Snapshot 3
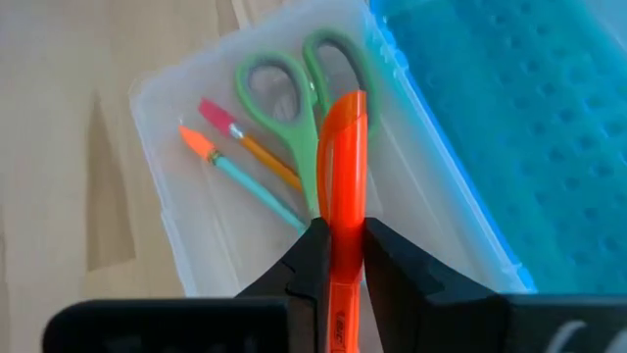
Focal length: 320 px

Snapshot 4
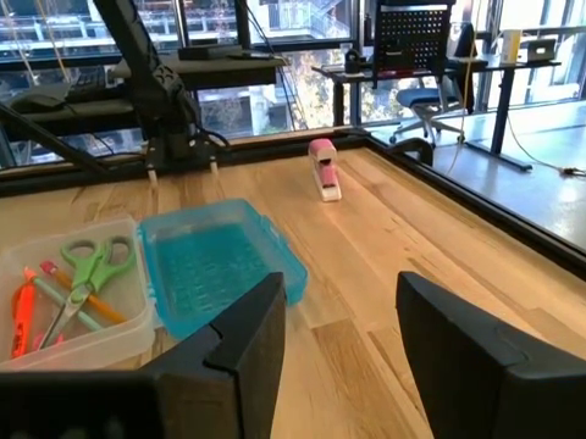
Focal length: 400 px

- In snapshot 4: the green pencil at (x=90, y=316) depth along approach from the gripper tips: 8 inches.
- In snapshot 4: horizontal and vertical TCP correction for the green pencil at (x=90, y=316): 8 inches left; 6 inches down.
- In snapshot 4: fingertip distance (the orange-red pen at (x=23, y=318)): 15 inches.
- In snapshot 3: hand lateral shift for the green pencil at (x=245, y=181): 2 inches left.
